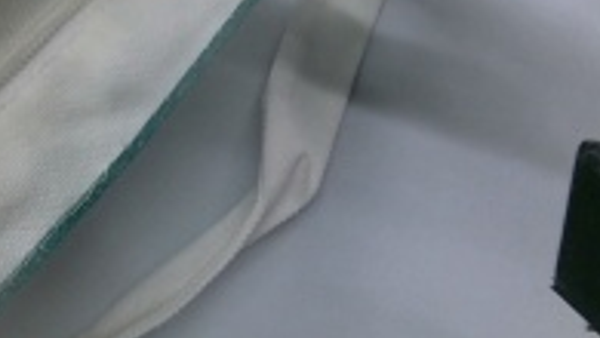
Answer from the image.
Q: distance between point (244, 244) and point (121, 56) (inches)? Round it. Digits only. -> 3
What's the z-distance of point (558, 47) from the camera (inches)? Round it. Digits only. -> 8
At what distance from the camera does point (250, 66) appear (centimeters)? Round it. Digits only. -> 20
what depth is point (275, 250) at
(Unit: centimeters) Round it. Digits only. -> 19
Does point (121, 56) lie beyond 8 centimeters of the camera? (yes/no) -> Yes
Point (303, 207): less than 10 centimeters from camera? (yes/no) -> No
